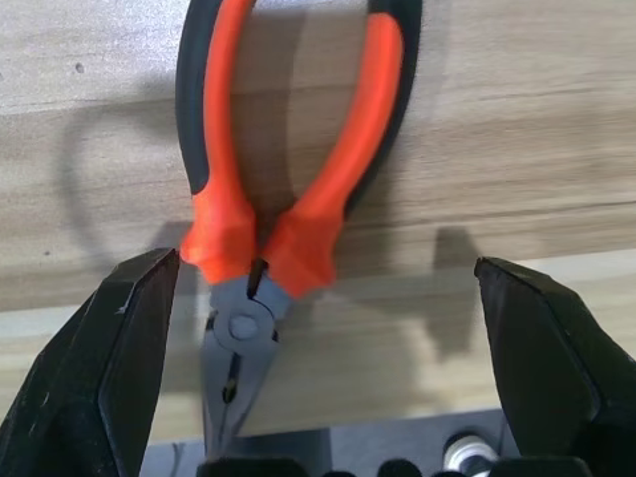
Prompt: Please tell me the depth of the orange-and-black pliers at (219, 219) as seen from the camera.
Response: 0.140 metres

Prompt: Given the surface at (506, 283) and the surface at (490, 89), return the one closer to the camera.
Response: the surface at (506, 283)

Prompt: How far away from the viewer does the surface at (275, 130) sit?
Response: 0.155 metres

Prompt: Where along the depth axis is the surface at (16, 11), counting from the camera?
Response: 0.138 metres

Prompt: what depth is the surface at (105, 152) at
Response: 0.152 metres

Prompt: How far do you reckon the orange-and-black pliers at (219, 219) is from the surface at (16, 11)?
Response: 0.080 metres

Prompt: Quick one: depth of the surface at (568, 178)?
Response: 0.173 metres

